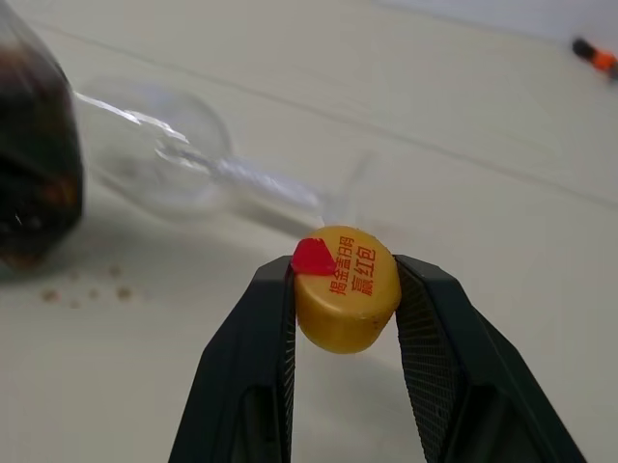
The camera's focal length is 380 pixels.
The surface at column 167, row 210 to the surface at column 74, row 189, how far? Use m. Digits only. 0.06
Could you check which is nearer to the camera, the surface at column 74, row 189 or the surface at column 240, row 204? surface at column 74, row 189
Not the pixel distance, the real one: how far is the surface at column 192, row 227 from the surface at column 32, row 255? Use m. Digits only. 0.08
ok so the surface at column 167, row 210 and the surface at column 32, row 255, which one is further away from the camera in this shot surface at column 167, row 210
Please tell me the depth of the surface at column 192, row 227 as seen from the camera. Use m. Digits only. 0.23
